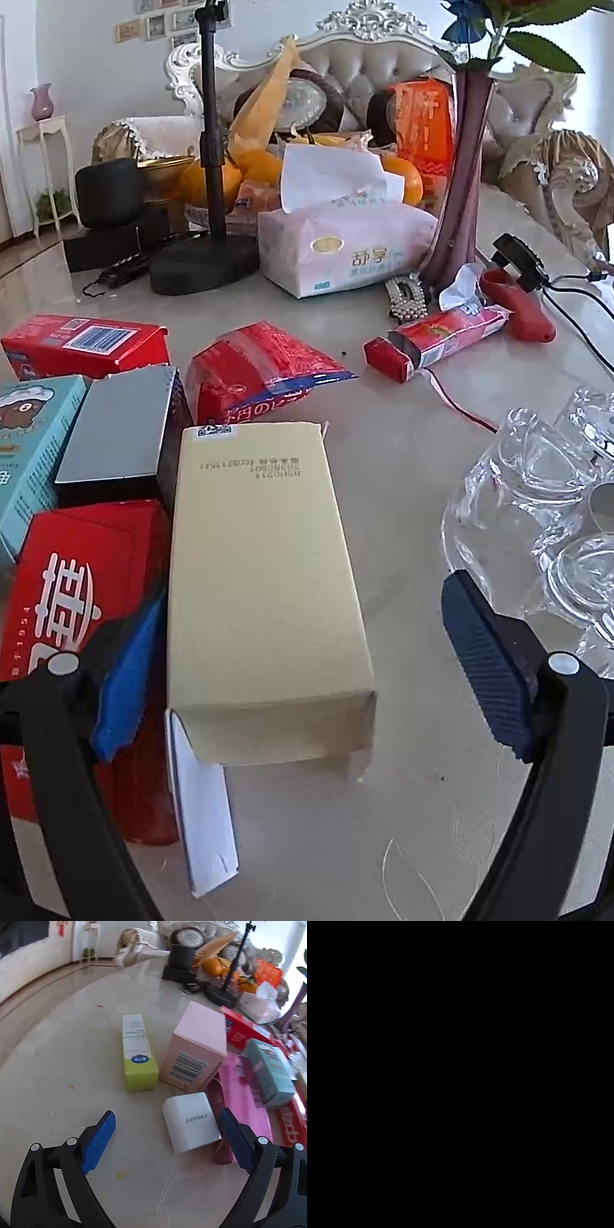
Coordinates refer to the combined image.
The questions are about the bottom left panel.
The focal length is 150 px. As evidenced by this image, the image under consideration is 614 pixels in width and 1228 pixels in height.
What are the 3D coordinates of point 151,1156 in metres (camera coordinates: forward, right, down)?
(0.106, -0.003, 0.067)

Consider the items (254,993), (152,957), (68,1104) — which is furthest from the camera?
(152,957)

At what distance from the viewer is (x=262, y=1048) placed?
0.468ft

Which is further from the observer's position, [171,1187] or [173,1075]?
[173,1075]

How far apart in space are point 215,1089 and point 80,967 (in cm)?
327.3

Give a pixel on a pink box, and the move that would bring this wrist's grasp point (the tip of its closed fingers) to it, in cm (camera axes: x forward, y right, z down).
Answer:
(196,1046), offset (-2.9, 1.8, -5.5)

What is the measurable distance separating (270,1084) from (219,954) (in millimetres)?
1672

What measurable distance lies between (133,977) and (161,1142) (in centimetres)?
39.8

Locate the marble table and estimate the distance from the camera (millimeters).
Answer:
(49, 1067), 139 millimeters

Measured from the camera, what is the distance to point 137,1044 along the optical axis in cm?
13.7

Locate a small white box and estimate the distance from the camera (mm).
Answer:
[190,1121], 103 mm

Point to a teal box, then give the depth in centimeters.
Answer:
(271,1070), 12.2 centimeters

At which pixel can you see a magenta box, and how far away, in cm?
(244,1103), 11.5 cm

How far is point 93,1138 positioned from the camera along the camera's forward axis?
76 millimetres

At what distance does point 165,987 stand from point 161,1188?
1.259ft

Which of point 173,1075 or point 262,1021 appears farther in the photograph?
point 262,1021

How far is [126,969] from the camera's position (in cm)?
38.9

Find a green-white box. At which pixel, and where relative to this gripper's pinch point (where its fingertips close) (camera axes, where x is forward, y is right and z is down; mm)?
[138, 1053], offset (0, -26, -54)

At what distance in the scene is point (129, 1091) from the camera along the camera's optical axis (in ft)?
0.448

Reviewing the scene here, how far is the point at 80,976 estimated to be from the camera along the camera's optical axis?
1.746 metres

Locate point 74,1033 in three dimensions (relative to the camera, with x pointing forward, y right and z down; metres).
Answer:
(0.178, -0.112, -0.058)

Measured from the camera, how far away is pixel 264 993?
0.268 metres

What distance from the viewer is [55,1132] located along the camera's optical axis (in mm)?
102
